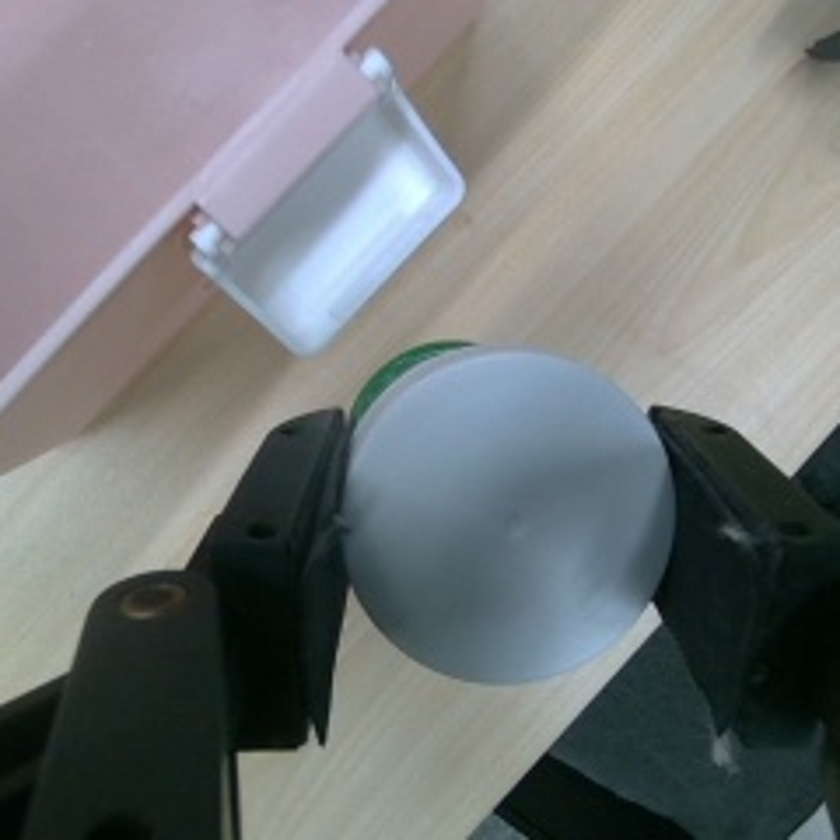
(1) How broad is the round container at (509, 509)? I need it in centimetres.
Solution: 4.0 cm
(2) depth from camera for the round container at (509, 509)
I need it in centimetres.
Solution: 9.0 cm
